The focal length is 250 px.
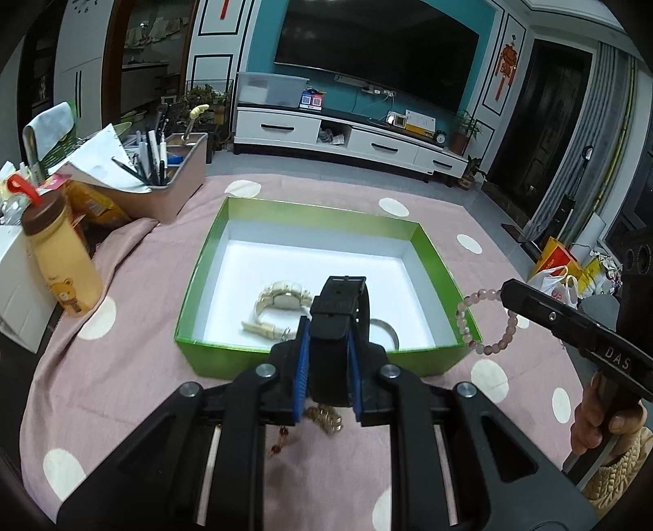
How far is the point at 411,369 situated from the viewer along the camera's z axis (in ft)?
0.712

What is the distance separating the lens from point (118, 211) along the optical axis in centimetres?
27.7

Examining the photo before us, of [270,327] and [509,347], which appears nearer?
[270,327]

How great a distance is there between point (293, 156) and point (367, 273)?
170.8 cm

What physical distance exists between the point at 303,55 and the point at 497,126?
2.131 meters

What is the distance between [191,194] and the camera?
0.403 metres

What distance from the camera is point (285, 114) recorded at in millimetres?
1525

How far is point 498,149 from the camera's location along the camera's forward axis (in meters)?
2.189

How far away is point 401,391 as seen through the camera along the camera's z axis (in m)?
0.067

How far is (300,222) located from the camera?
0.334 metres

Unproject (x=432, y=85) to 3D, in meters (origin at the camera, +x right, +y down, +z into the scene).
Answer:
(0.925, -1.519, 1.665)

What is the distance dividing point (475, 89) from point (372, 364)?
2.757 metres

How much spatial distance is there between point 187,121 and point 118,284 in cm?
175.7

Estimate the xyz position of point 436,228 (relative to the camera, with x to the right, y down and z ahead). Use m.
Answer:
(0.243, -0.068, 0.517)

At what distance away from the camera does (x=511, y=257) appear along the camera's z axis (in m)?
1.510

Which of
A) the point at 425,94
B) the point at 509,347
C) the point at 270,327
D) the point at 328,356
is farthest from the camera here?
the point at 425,94

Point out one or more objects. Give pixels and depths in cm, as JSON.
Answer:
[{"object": "green box", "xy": [238, 362], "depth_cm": 17.4}, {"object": "black watch", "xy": [341, 323], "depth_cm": 10.8}]

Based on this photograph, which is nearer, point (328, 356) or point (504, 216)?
point (328, 356)
